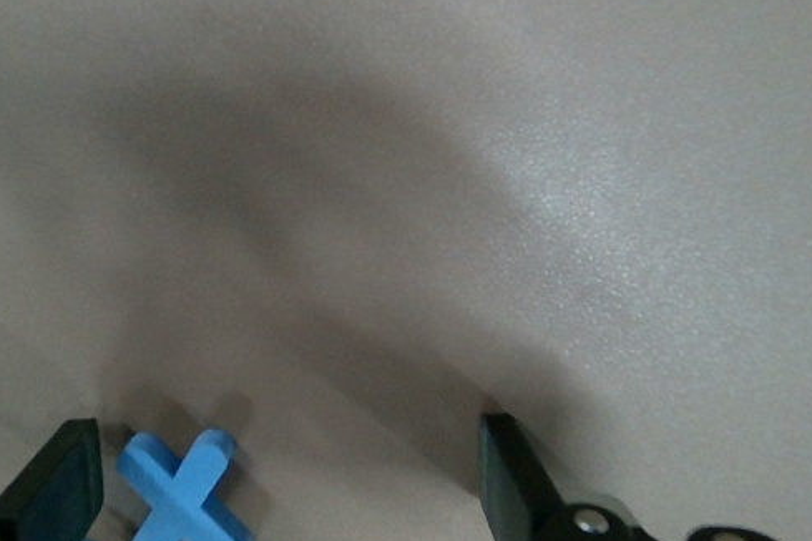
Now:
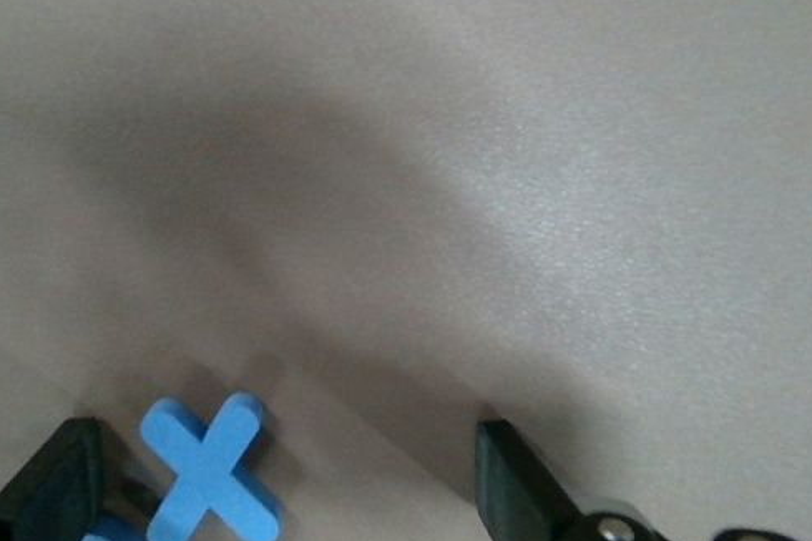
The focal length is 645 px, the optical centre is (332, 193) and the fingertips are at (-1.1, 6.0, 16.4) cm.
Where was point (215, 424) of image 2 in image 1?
[187, 461]
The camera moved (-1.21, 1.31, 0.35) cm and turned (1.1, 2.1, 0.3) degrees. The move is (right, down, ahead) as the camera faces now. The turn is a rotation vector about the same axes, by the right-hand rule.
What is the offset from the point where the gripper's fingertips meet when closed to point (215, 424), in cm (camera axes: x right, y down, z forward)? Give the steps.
In image 1: (187, 461)
Lens distortion: small
Without the rotation = (187, 461) rotated by (-1.1, -2.1, -0.3) degrees = (162, 479)
Parallax in y = 479 − 424 = 55 px
Pixels from centre = 479 − 193 = 286 px
Depth = (focal length × move down − pixels from centre × move ahead) ÷ parallax = (645 × 1.31 − 286 × 0.35) ÷ 55 = (844.95 − 100.1) ÷ 55 = 744.85 ÷ 55 = 13.5 cm
Right of the camera = (x − centre x) × depth ÷ focal length = (215 − 332) × 13.5 ÷ 645 = -2.4 cm
Down from the camera = (y − centre y) × depth ÷ focal length = (424 − 193) × 13.5 ÷ 645 = 4.8 cm
From the fingertips = (right, down, depth) − fingertips = (-2.4, 4.8, 13.5) − (-1.1, 6.0, 16.4) = (-1.3, -1.2, -2.9) cm
Would closing now pinch that exact spot? maybe
